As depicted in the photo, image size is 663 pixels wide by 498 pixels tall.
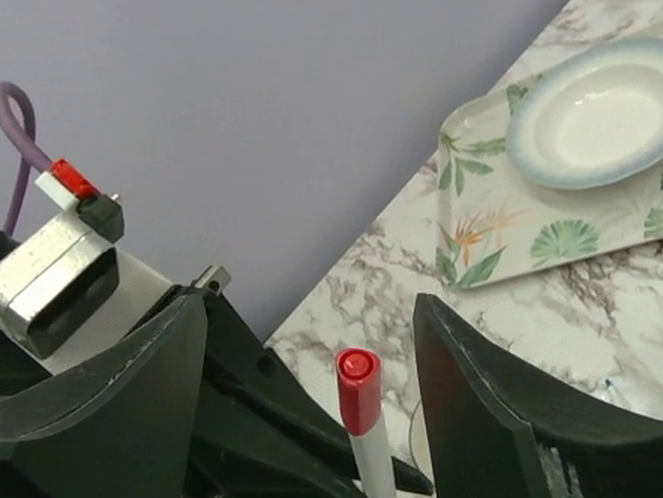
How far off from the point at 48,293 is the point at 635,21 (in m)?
0.786

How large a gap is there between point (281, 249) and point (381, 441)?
2.077ft

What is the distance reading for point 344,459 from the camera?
0.233m

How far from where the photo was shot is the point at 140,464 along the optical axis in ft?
0.318

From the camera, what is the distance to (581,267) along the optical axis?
0.591 metres

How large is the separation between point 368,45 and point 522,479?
74.6cm

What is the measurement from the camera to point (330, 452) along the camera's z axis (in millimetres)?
234

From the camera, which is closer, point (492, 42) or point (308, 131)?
point (308, 131)

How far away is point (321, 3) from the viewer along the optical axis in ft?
2.305

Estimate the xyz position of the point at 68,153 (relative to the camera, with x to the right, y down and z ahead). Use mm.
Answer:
(-289, -105, 641)

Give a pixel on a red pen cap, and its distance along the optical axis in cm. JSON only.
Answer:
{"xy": [356, 390], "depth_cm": 16.1}

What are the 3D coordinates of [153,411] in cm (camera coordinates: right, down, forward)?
(-3.1, 2.9, 10.4)

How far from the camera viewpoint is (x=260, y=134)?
0.734m

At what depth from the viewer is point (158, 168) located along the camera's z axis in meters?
0.694

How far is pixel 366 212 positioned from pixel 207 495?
62.7 cm

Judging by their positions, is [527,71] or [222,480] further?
[527,71]

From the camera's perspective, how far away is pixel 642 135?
0.604 m

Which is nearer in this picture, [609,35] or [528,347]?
[528,347]
